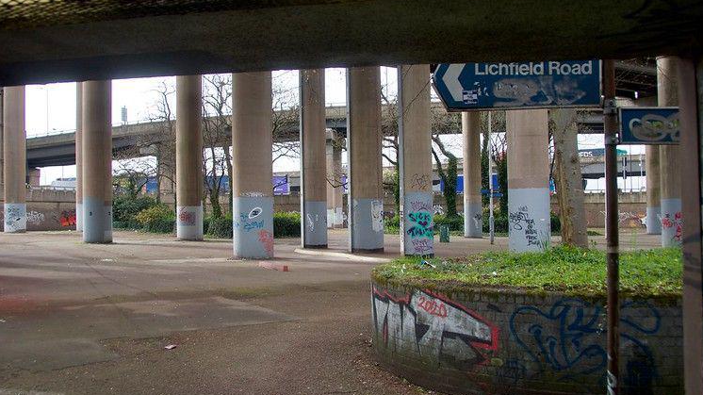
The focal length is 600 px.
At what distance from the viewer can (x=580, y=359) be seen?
211 inches

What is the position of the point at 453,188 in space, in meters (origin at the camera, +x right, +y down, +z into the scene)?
(7.44, -0.69, 44.07)

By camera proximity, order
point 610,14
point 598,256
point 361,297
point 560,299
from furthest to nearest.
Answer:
1. point 361,297
2. point 598,256
3. point 560,299
4. point 610,14

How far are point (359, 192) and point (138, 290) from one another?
12.2 meters

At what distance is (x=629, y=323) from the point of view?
531 centimetres

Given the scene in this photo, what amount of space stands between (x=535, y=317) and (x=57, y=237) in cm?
4130

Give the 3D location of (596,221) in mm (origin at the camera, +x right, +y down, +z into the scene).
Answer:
(22968, 2214, 56971)

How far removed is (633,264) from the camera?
6.87m

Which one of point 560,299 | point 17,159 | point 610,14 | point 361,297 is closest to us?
point 610,14

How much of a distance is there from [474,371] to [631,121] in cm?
271

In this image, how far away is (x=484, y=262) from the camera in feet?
26.1

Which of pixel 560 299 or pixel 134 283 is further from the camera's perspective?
pixel 134 283

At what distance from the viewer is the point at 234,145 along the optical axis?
22474 millimetres

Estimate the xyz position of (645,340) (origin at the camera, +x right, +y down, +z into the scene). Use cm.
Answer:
(256, 124, 527)

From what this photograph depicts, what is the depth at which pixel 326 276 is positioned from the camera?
16949 mm

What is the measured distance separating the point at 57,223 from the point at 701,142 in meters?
63.9

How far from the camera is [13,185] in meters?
48.9

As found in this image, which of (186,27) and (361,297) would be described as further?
(361,297)

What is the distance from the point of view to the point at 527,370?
217 inches

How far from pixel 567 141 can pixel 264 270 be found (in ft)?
36.1

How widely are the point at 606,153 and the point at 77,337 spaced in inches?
318

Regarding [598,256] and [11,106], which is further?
[11,106]

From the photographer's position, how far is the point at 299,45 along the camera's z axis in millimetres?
4437
